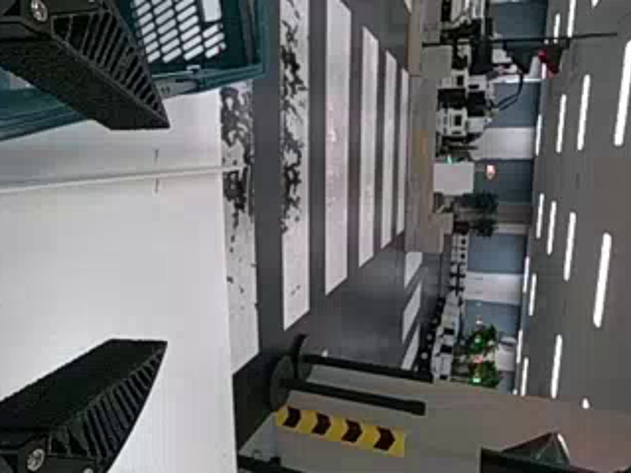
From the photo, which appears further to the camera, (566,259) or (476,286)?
(476,286)

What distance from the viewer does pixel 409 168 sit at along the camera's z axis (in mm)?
6451

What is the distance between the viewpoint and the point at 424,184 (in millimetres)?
7092

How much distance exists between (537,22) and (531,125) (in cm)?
297.7

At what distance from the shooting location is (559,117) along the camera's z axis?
9804 millimetres

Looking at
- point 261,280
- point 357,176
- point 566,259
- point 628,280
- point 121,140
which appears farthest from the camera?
point 566,259

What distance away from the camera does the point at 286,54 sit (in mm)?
2458

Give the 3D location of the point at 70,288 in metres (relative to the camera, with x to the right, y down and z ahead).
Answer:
(-0.240, 0.051, 0.417)

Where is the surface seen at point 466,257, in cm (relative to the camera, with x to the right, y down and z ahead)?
(522.4, 71.5, 1477.4)

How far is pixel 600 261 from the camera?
5.83m

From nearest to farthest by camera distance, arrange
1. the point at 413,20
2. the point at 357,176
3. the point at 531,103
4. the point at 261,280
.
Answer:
the point at 261,280
the point at 357,176
the point at 413,20
the point at 531,103

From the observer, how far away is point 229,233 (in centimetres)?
203.6

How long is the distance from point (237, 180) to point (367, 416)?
1.65m

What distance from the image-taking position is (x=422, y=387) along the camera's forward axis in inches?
116.10

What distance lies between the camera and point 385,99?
188.82 inches

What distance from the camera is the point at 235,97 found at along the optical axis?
200.4 cm

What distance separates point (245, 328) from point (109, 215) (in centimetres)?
184.7

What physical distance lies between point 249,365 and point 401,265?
14.571 ft

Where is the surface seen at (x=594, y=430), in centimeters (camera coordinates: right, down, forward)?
(161.5, 112.6, 244.8)

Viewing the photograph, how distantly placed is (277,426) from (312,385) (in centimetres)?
37.8

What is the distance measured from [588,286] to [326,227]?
201.40 inches

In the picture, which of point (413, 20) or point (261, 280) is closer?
point (261, 280)

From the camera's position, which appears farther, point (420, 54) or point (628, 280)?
point (420, 54)
